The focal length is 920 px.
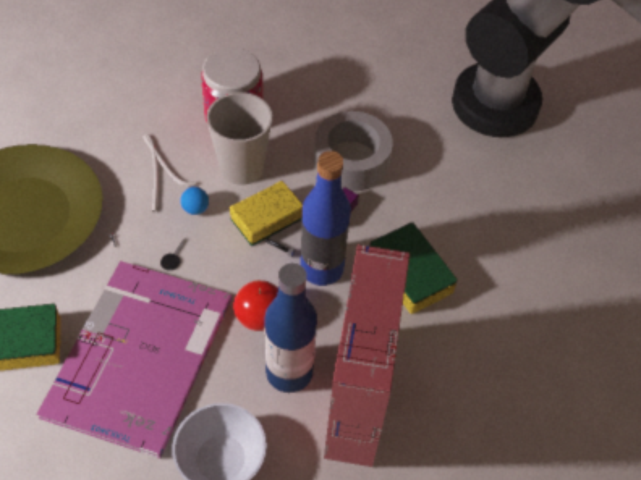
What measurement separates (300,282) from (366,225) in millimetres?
345

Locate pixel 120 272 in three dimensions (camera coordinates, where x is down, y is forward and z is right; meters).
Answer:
(0.043, 1.228, -0.264)

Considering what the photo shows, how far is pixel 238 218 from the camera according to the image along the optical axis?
4.147 feet

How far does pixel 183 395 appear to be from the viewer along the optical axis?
3.718ft

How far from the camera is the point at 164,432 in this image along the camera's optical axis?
1.106m

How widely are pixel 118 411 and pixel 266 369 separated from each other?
183mm

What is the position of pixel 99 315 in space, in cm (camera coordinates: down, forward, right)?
(9.7, 119.0, -28.3)

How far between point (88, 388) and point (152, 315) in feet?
0.402

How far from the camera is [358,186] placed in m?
1.327

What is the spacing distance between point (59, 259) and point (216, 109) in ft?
0.959

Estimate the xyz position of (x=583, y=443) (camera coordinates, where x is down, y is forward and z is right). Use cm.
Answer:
(25.1, 113.1, 32.4)

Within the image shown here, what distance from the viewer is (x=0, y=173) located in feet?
4.314

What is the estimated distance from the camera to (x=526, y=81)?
135.5 centimetres

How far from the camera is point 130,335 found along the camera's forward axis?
1.176 m

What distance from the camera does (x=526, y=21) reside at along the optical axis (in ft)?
4.043

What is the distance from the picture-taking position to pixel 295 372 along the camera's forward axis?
3.633ft
